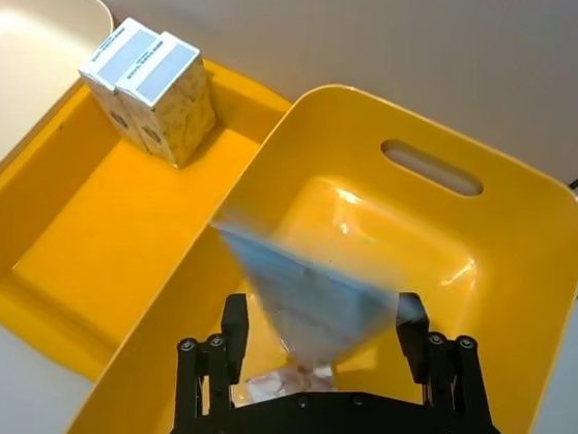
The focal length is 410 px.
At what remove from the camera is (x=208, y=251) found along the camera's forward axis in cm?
26.5

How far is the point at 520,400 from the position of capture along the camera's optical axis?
219mm

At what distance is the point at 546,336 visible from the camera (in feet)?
0.75

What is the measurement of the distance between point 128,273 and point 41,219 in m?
0.09

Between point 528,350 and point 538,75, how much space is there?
0.16 meters

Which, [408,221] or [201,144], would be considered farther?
[201,144]

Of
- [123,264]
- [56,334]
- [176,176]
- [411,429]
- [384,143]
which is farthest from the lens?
[176,176]

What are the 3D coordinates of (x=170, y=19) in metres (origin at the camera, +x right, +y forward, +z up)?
(-0.097, 0.337, 0.162)

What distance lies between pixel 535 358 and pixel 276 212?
0.21 m

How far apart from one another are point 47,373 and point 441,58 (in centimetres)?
36.8

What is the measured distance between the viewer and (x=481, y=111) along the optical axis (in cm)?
24.0

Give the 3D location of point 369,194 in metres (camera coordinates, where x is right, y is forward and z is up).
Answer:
(0.073, 0.368, 0.020)

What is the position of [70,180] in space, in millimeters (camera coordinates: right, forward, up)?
(-195, 367, 32)

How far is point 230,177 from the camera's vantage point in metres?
0.39

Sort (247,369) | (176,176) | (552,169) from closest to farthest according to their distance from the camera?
(552,169) < (247,369) < (176,176)

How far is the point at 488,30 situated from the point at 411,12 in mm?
40

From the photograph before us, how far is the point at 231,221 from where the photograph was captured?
10.83 inches

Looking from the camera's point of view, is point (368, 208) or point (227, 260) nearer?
point (227, 260)

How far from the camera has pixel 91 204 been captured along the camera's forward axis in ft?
1.24

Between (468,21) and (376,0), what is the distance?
0.162 ft

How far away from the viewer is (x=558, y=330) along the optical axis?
8.60 inches

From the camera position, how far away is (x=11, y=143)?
0.41 m

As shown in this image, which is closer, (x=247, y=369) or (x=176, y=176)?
(x=247, y=369)
